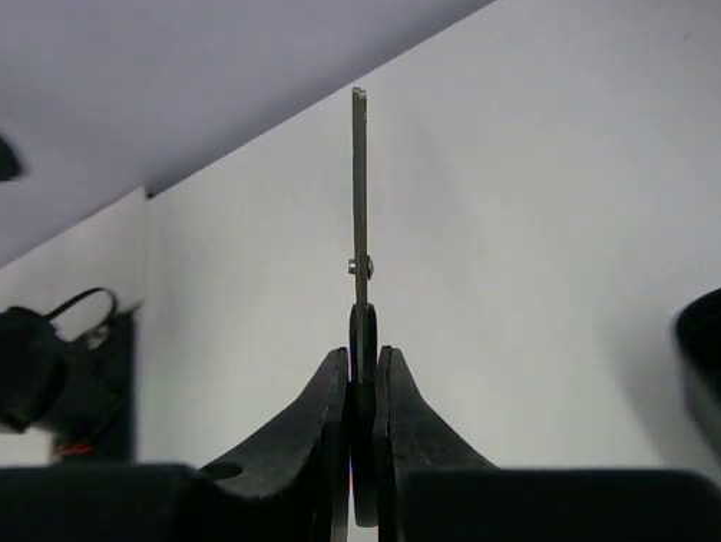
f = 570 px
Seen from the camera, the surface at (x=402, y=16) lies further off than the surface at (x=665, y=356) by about 28.5cm.
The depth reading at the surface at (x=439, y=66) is 56.9cm.
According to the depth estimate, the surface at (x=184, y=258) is 58.8cm from the camera.
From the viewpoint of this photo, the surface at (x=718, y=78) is 41.9cm away.
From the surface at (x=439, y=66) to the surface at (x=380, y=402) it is 52.5cm.
